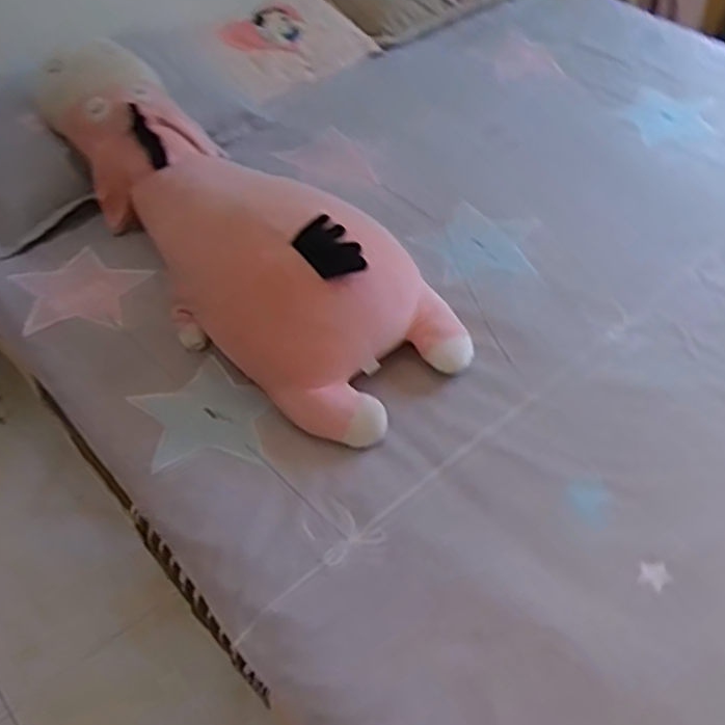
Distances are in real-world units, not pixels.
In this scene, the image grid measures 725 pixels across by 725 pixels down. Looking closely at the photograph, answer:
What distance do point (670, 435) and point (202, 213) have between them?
850 millimetres

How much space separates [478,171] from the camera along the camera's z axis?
167.4 cm

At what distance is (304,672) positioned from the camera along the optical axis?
2.996 feet

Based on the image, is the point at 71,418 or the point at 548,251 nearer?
the point at 71,418

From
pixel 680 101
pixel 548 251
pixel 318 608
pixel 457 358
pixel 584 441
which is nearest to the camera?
pixel 318 608

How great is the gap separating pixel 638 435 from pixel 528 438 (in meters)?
0.172

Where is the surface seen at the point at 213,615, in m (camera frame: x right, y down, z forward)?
(-0.198, 0.339, 1.017)

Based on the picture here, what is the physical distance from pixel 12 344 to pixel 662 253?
1115 millimetres

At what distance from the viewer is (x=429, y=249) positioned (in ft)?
4.597

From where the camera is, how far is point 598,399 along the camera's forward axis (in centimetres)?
117.8

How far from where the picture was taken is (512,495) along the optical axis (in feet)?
3.433

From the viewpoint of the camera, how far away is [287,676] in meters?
0.918

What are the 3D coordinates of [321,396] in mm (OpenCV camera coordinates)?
(-59, 51, 1135)

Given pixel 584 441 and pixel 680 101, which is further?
pixel 680 101

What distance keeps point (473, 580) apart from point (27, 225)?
3.101ft

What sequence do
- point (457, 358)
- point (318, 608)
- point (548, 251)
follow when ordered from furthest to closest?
point (548, 251) → point (457, 358) → point (318, 608)

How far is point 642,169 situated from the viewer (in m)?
1.439

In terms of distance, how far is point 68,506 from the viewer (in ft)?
5.190

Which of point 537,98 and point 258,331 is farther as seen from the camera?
point 537,98

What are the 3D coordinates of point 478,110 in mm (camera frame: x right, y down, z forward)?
(276, -594, 1804)

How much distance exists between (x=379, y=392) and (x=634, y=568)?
0.466 m

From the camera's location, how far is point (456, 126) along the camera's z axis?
1.785 m

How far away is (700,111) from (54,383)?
1.497 meters
